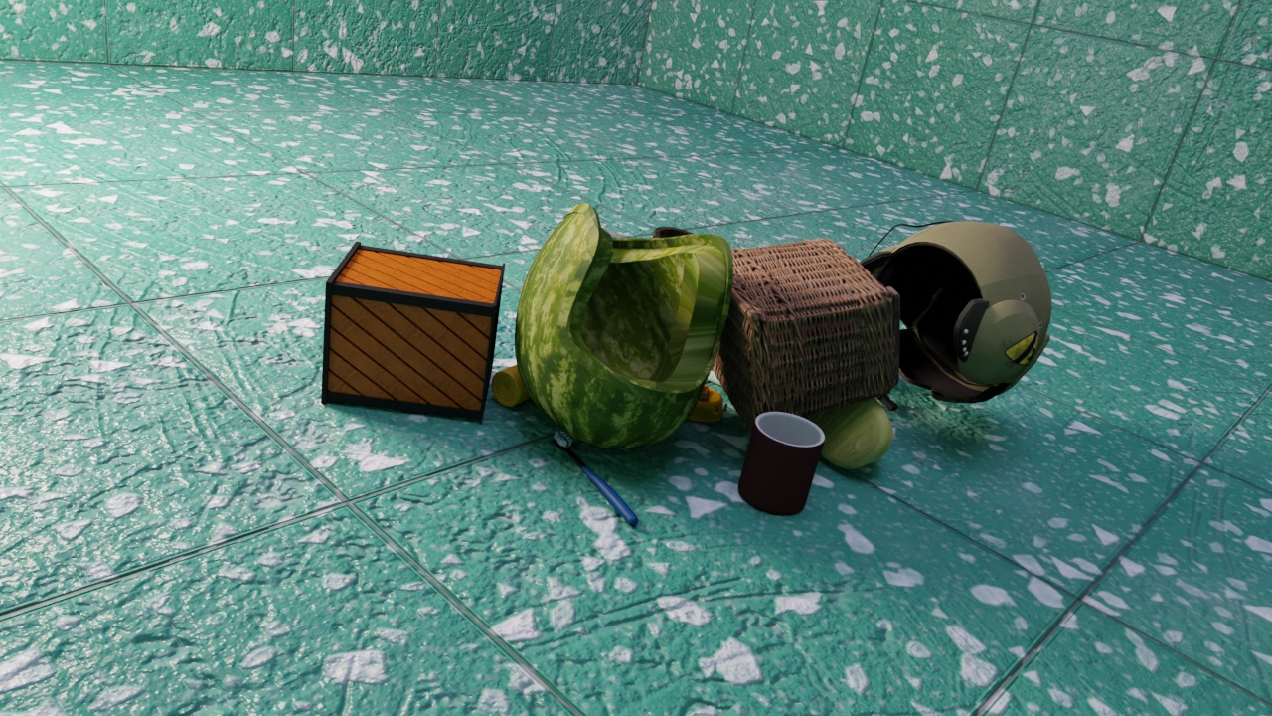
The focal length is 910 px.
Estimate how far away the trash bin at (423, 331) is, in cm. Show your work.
Edges: (324, 321), (495, 342)
Physical size across the line of sight ≈ 19.4 cm
Size in pixels = sqrt((495 - 324)^2 + (342 - 321)^2) = 172 px
Distance = focal length * physical size / size in pixels = 910 * 19.4 / 172 = 102.6 cm
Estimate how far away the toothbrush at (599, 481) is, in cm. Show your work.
Edges: (555, 431), (637, 524)
Physical size across the line of sight ≈ 12.6 cm
Size in pixels = sqrt((637 - 555)^2 + (524 - 431)^2) = 124 px
Distance = focal length * physical size / size in pixels = 910 * 12.6 / 124 = 92.5 cm
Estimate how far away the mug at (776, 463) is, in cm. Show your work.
Edges: (794, 414), (764, 512)
Physical size across the line of sight ≈ 10.8 cm
Size in pixels = sqrt((794 - 764)^2 + (512 - 414)^2) = 102 px
Distance = focal length * physical size / size in pixels = 910 * 10.8 / 102 = 96.4 cm
